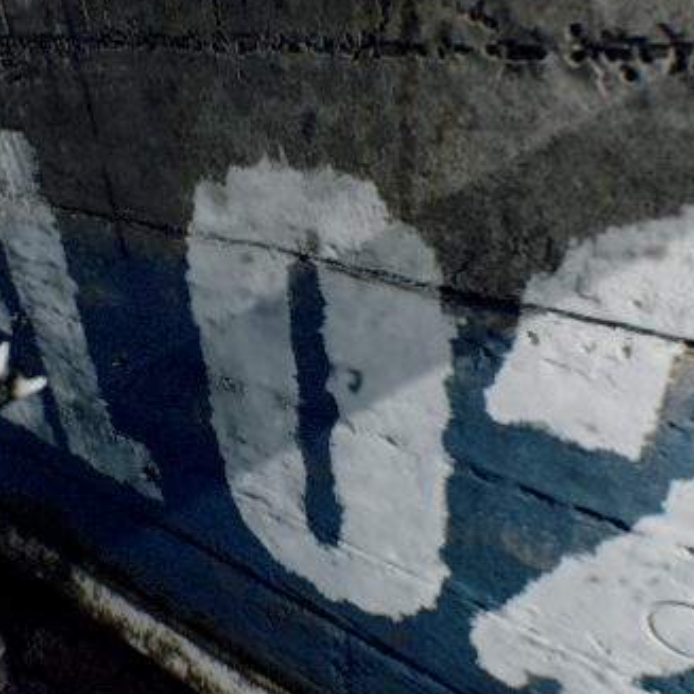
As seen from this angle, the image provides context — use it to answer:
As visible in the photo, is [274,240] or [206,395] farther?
[206,395]

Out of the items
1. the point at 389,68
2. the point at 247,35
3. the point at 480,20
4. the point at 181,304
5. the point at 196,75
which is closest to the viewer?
the point at 480,20

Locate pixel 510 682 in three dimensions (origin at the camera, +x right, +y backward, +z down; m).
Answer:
(0.30, -1.44, 0.65)

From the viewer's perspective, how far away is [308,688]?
6.33 ft

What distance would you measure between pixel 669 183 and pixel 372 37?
392 mm

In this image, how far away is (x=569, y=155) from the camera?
836 millimetres

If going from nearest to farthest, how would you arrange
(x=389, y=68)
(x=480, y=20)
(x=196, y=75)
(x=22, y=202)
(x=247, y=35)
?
1. (x=480, y=20)
2. (x=389, y=68)
3. (x=247, y=35)
4. (x=196, y=75)
5. (x=22, y=202)

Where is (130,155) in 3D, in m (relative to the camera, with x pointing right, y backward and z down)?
(-0.40, -1.19, -0.36)

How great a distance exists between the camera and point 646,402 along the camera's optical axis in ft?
3.16

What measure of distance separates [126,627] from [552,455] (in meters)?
1.77

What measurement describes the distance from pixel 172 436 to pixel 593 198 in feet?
3.68

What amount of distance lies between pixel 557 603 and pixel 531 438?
1.14 feet

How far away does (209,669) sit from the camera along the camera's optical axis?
6.97 feet

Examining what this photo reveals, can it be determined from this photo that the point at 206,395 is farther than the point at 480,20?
Yes

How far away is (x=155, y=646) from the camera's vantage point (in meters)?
2.21

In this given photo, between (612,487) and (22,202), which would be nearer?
(612,487)

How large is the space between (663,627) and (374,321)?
0.64 metres

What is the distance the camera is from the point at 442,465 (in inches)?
47.8

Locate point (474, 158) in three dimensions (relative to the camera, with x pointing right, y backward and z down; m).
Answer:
(0.16, -0.89, -0.25)

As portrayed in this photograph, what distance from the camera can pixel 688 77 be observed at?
74 cm

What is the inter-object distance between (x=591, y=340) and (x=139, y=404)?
1082 millimetres

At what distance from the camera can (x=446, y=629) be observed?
1.45 m

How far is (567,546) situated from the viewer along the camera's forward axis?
1.17 meters
